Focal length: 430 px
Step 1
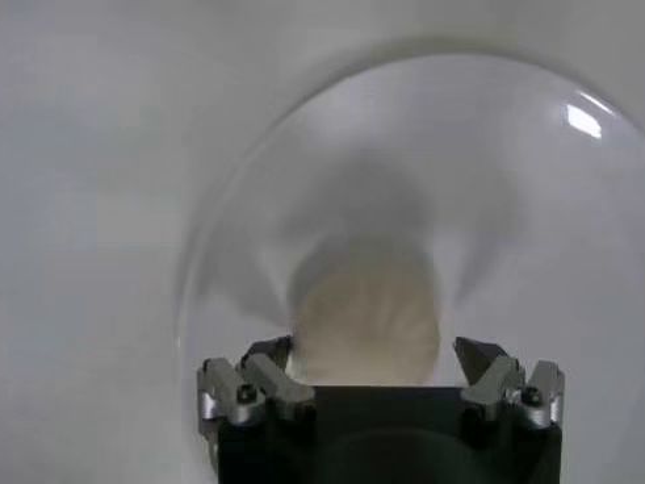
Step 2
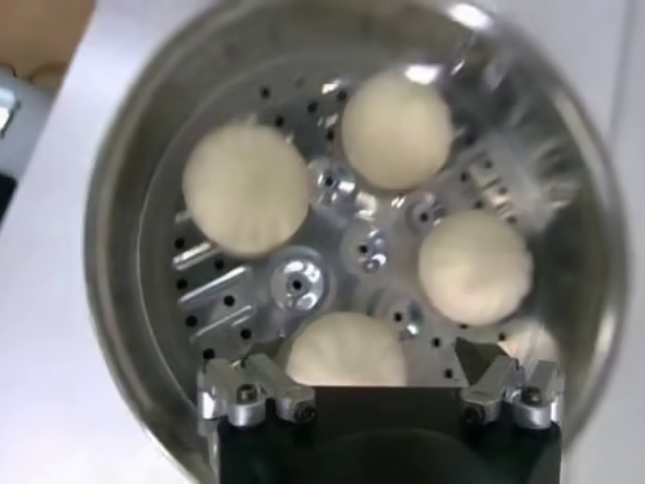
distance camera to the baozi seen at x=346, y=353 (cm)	24.3
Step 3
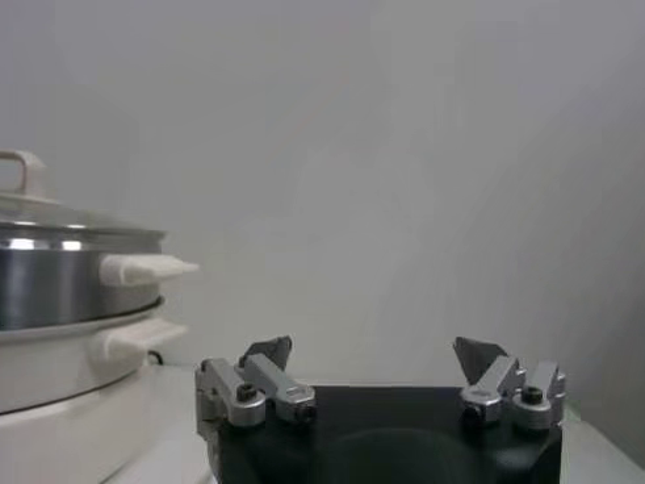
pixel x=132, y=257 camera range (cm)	36.7
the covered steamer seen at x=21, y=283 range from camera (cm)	30.4
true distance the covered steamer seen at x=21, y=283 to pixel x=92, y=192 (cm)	48.5
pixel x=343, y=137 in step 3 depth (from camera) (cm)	69.8
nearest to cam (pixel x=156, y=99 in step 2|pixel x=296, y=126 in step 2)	pixel x=156, y=99 in step 2
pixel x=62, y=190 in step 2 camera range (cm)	40.7
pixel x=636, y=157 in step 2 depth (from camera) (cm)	47.4
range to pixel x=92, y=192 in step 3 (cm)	74.1
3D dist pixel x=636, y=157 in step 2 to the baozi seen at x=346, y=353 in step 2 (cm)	45.3
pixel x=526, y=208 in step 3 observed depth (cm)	67.5
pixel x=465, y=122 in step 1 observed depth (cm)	24.4
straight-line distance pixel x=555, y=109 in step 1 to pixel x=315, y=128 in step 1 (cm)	14.1
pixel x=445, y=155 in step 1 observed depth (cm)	24.7
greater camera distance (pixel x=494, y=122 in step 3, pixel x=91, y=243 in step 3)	pixel x=494, y=122 in step 3
